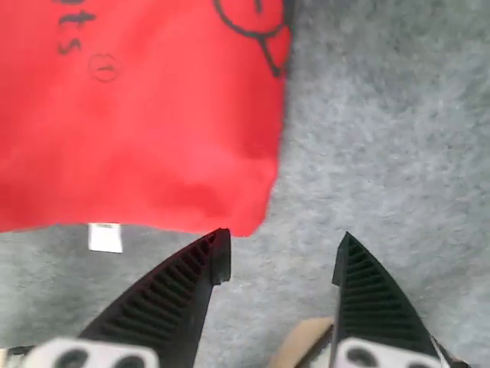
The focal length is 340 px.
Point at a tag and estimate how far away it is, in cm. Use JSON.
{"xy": [104, 237], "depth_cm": 19.9}
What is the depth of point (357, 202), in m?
0.19
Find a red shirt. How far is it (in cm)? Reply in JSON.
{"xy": [138, 115], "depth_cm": 16.4}
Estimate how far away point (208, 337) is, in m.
0.24
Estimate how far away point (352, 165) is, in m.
0.18
